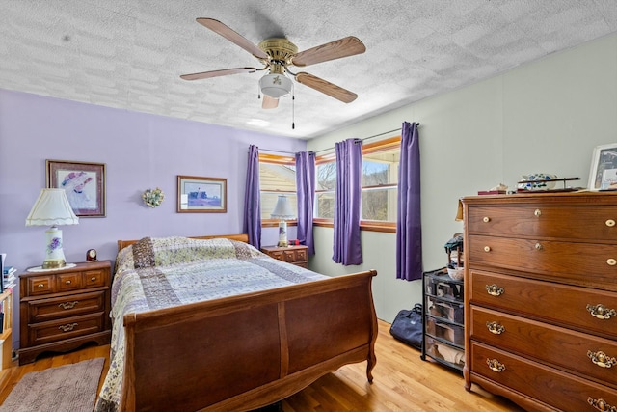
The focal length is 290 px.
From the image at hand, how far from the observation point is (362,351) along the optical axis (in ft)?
7.17

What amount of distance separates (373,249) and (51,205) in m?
3.36

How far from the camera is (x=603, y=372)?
156cm

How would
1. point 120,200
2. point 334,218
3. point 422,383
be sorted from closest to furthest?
point 422,383 → point 120,200 → point 334,218

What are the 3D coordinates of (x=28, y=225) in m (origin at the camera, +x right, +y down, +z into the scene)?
(-2.51, 0.17, 2.61)

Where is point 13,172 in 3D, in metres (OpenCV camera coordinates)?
(-2.87, -0.33, 2.83)

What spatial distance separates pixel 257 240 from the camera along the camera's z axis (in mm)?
4129

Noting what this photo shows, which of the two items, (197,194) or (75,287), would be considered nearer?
(75,287)

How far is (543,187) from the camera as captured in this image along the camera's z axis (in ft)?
6.35

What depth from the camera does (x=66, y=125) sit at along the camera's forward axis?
305cm

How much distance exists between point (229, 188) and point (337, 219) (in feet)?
5.12

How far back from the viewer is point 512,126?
7.81ft

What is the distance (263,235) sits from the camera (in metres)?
4.41

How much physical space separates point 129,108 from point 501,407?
432cm

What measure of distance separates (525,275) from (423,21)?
5.55 feet

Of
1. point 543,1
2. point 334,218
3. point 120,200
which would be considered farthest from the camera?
point 334,218

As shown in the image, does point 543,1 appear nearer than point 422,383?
Yes

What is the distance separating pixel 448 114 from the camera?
2.80 meters

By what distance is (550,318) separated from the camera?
1729 millimetres

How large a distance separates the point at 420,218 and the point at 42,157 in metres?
3.91

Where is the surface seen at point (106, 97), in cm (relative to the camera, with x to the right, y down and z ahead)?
(-207, -110, 298)

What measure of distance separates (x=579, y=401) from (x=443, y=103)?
242 cm

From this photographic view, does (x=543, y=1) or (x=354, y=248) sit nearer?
(x=543, y=1)
